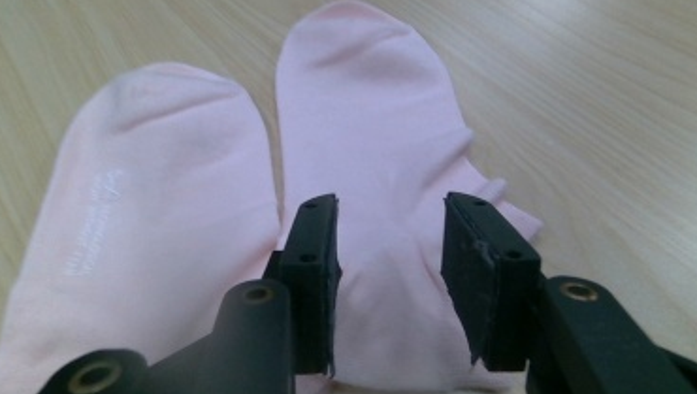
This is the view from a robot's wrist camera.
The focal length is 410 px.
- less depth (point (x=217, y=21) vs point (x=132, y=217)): point (x=132, y=217)
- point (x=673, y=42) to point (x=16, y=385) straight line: 333 mm
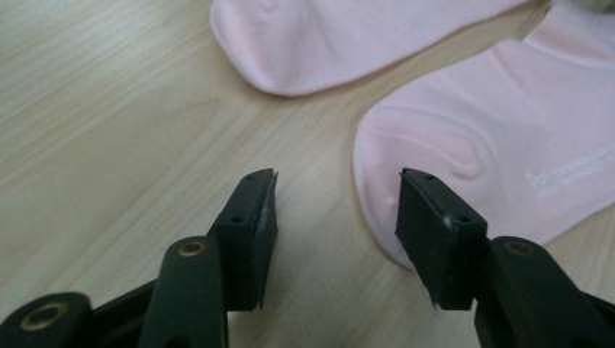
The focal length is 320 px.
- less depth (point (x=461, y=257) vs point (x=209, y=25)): point (x=461, y=257)
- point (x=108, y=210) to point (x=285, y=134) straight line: 71 mm
